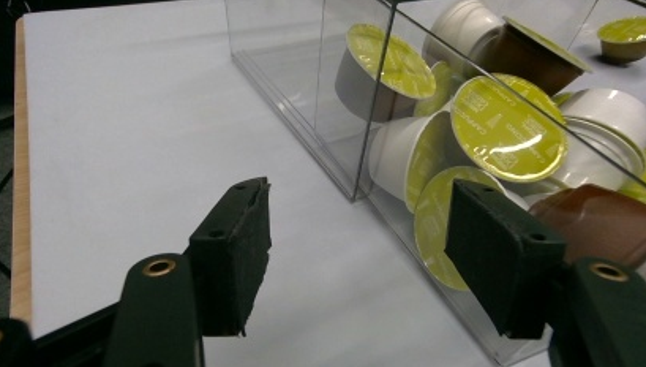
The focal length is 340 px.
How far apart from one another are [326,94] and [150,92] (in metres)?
0.153

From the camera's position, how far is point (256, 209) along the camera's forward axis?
0.273 ft

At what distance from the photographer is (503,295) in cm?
7.3

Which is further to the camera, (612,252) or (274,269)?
(274,269)

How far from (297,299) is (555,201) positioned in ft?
0.366

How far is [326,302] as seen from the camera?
6.22 inches

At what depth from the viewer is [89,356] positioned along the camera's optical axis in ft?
0.192

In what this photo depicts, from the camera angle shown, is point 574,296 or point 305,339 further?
point 305,339

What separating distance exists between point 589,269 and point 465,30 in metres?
0.172

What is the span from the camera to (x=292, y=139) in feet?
0.763

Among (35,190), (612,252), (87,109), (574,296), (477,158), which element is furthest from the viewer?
(87,109)

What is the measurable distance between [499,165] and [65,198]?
0.216 metres

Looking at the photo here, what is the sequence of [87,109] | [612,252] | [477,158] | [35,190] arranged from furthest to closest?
[87,109]
[35,190]
[477,158]
[612,252]

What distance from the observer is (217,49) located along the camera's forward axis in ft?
1.014

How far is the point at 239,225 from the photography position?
0.073 m

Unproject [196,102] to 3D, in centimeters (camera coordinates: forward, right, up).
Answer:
(25.4, -9.4, 6.0)

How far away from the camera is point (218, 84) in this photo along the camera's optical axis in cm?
27.1

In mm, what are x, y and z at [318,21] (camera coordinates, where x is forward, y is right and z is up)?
(163, -2, 77)

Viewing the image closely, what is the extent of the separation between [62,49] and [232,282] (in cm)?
32.6

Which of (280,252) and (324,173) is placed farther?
(324,173)

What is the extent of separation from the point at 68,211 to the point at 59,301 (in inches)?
2.05

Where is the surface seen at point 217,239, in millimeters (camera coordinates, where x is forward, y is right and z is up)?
(67, -21, -11)

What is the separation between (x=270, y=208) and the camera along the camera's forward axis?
19.3 centimetres
